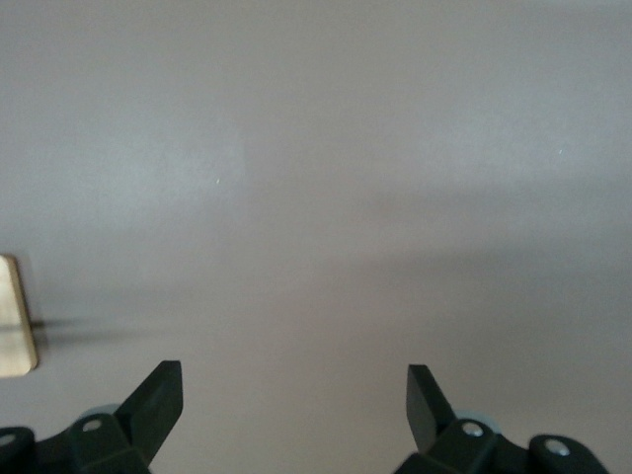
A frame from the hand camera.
### how far away is point 425,212 from the camera in this shot
a) 19.3 inches
b) 12.4 inches
a) 19.3 inches

### How much is the distance from point 426,397 to point 77,167?
a) 37.7 inches
b) 19.8 inches
b) 19.8 inches

### which is nearer, point 84,204 or point 426,397
a) point 426,397
b) point 84,204
a) point 426,397

### Tell me the distance from the viewpoint to point 77,167.
a) 18.5 inches
b) 9.1 inches
a) 18.5 inches

